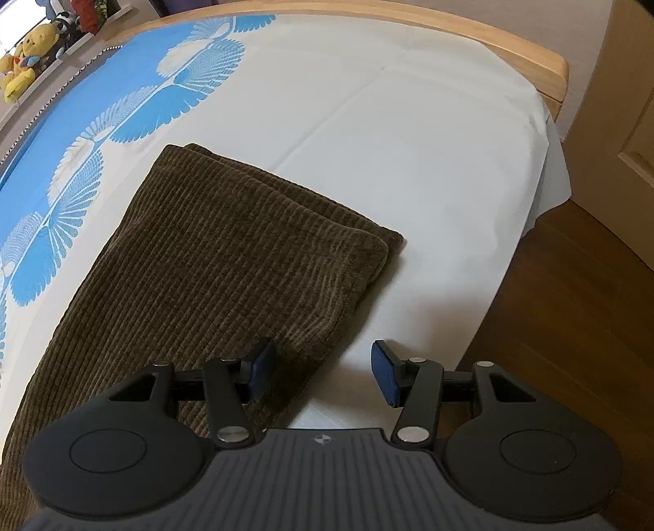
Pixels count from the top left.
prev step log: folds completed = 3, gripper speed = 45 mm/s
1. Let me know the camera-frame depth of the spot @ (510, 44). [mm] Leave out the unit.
215
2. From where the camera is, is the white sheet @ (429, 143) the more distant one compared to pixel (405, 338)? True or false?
true
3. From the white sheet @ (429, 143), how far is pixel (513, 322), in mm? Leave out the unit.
493
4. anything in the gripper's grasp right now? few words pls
nothing held, jaws open
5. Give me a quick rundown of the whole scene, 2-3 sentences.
A brown ribbed cloth lies folded on a white surface with a blue leaf-pattern print along the left, with a light wood edge at the far end. Some plush toys sit at the top left, and there's dark wood flooring and part of a wooden door on the right. Black gripper parts with blue tips are in the foreground.
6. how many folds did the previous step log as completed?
The log shows 3 folds completed.
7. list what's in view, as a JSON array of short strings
["brown ribbed cloth", "white sheet with blue leaf print", "light wood edge", "plush toys", "dark wood floor", "wooden door", "black gripper with blue tips"]
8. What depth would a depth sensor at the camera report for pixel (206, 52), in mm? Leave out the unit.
389
